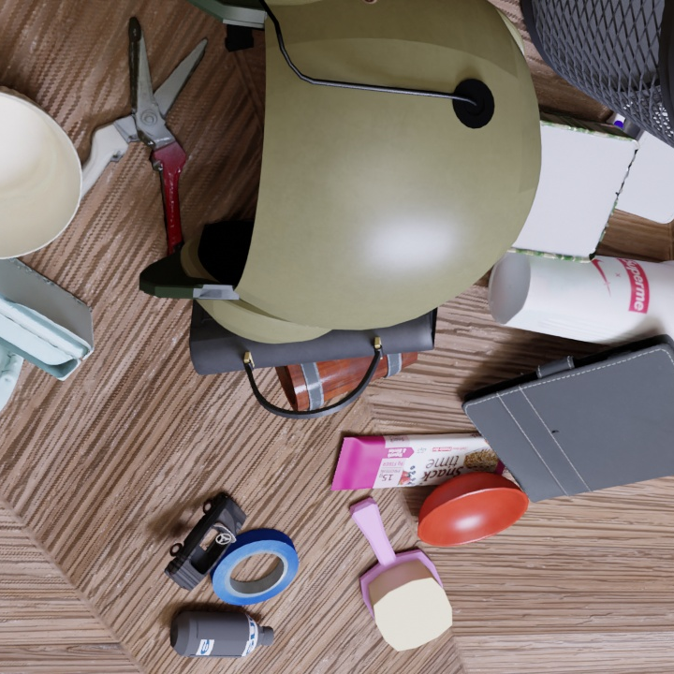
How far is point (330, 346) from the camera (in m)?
0.569
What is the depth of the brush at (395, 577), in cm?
95.0
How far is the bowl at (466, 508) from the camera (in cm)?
91.0
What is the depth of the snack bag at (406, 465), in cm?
88.5
